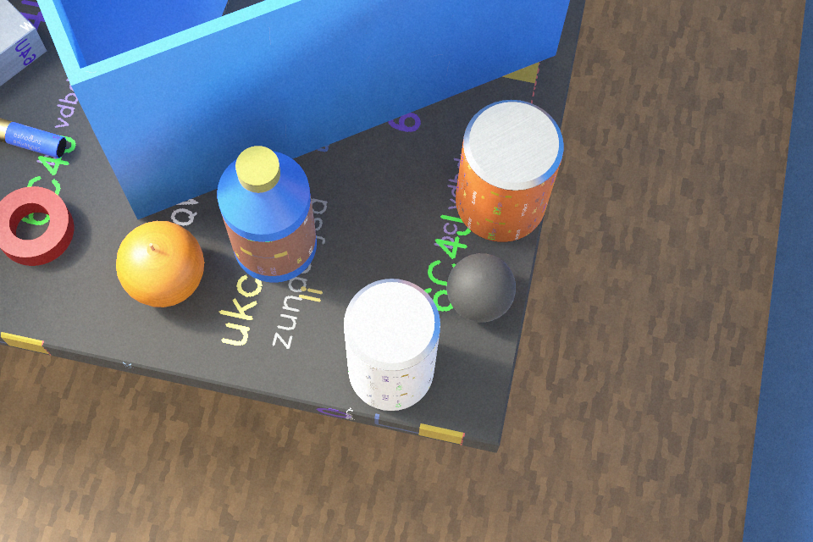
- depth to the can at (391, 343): 808 millimeters
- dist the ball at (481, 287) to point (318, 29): 226 millimeters
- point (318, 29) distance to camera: 828 millimeters
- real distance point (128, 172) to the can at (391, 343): 248 millimeters
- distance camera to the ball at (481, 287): 898 millimeters
